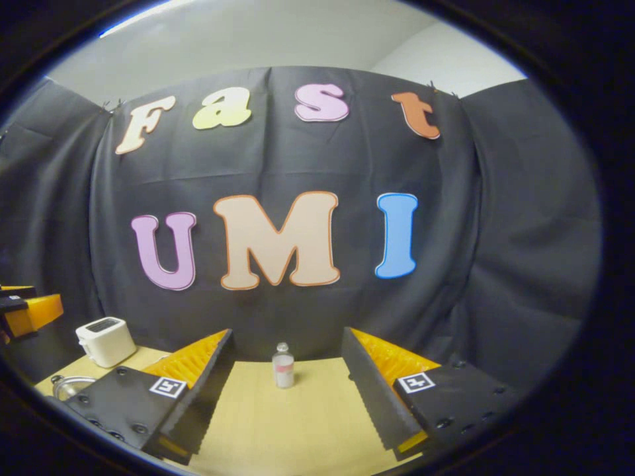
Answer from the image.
Give me the depth of the spot at column 116, row 258. (in m) Return JSON.
Answer:
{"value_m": 0.536}
How far is the small bottle @ column 282, row 365 away from the spot at column 327, row 339 (m)? Return JSON.
Answer:
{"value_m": 0.235}
Depth to the small bottle @ column 282, row 365, please. (in m) Return JSON.
Answer:
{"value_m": 0.476}
what depth is the spot at column 327, row 339 at
(in m) Return JSON.
Answer:
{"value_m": 0.674}
depth of the spot at column 145, row 315
(in m) Return JSON.
Answer:
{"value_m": 0.576}
How far does the spot at column 141, row 110 lie from the point of view of this shot (m)? Return JSON.
Answer:
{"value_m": 0.451}
What's the camera depth reading for the spot at column 213, row 190 (m)? Return JSON.
Answer:
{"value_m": 0.564}
Is it more than 0.3 meters from the camera to the spot at column 198, row 300? Return JSON.
Answer:
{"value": true}
